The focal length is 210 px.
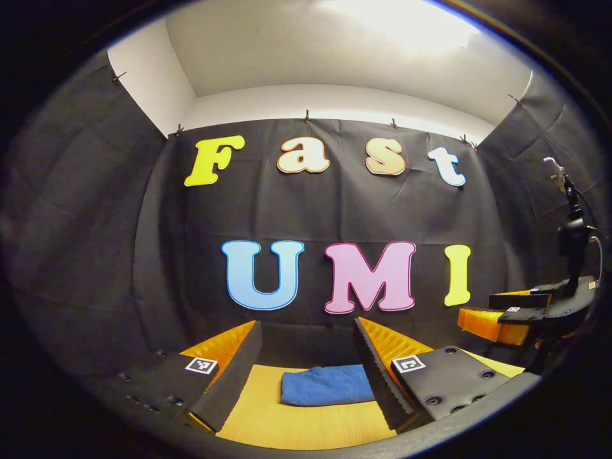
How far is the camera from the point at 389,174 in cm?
65.8

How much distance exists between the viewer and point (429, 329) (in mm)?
534

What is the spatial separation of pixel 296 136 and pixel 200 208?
495mm

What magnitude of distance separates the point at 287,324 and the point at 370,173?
0.667 meters

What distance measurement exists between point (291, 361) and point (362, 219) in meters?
0.643

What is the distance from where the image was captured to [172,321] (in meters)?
0.617

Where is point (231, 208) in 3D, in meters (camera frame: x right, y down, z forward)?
(-0.275, -0.091, 0.709)

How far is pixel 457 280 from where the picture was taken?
54.6cm

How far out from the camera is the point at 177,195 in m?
0.748

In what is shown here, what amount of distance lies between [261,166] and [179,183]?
40.0 cm

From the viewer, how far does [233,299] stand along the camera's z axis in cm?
66.0

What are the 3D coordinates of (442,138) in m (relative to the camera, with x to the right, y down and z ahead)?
(0.574, -0.443, 0.631)

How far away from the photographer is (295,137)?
720 millimetres

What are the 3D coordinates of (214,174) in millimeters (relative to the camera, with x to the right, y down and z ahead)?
(-372, -258, 744)

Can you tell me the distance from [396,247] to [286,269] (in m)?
0.367

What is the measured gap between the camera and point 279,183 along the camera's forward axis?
70.0 cm

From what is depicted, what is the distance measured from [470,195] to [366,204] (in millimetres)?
418

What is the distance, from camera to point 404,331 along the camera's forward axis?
571mm
